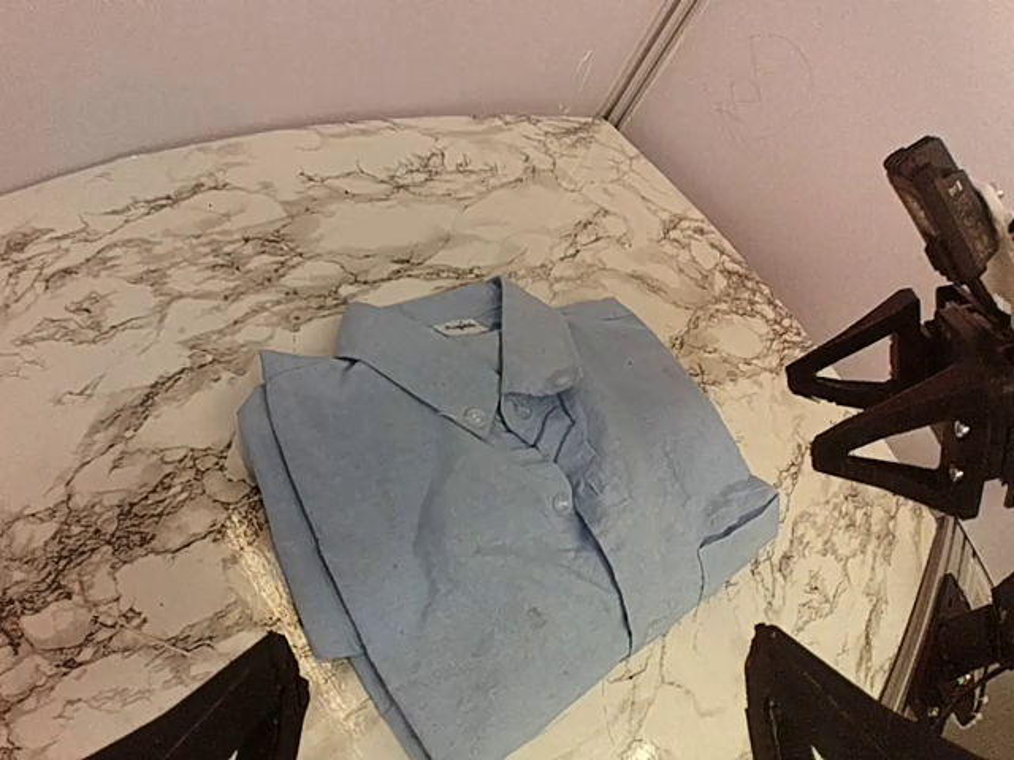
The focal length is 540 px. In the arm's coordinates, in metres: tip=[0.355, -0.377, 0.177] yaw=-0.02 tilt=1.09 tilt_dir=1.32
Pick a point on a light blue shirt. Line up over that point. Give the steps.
Light blue shirt: pixel (504, 490)
Spot straight below the gripper: (384, 693)
Offset right in the picture ~ 0.053 m
Offset up in the picture ~ 0.108 m
Picture right, in the arm's axes = (cos(yaw), sin(yaw)) = (cos(-0.02), sin(-0.02)) = (1.000, -0.020)
Picture up, in the arm's axes = (-sin(yaw), cos(yaw)) = (0.020, 1.000)
Move = offset right * picture right + offset up * picture up = 0.053 * (1.000, -0.020) + 0.108 * (0.020, 1.000) = (0.055, 0.107) m
New position = tip + move = (0.355, -0.377) + (0.055, 0.107) = (0.410, -0.270) m
Distance to move = sqrt(0.055**2 + 0.107**2) = 0.120 m
Lined up to begin with (within 0.02 m)? 0.120 >= 0.02, so no
